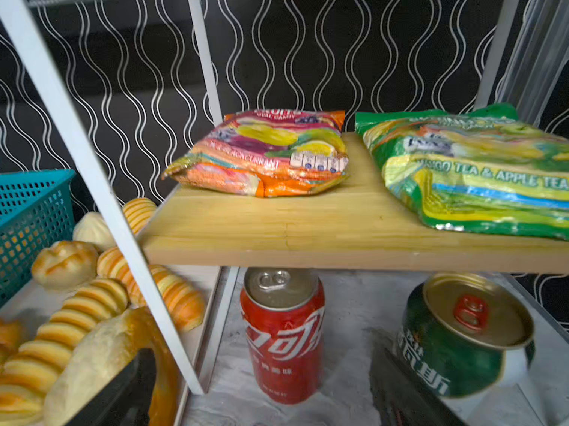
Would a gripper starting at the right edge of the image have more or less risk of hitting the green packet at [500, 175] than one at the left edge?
more

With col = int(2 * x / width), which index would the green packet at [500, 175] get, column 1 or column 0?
column 1

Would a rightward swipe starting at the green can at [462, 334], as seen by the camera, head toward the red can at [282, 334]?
no

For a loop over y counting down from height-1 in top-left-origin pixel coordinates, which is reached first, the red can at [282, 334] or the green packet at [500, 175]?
the red can

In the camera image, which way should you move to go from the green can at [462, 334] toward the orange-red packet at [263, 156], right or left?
left

